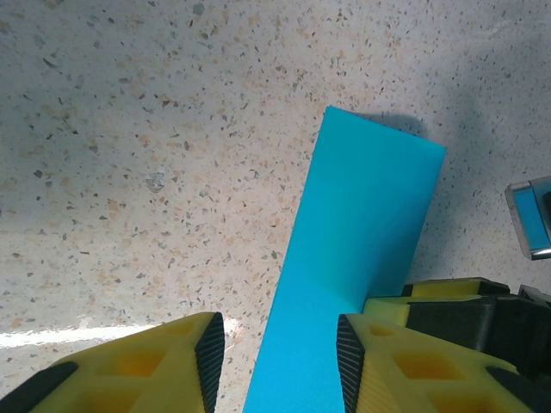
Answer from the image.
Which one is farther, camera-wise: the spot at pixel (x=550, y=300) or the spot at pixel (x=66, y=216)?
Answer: spot at pixel (x=550, y=300)
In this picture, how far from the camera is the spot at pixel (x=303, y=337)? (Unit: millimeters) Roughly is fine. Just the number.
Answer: 197
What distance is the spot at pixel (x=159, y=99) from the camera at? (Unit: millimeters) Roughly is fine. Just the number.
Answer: 132
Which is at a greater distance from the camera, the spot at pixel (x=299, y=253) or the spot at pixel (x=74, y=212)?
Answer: spot at pixel (x=299, y=253)
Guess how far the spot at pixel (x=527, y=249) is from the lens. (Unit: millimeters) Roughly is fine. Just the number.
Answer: 171
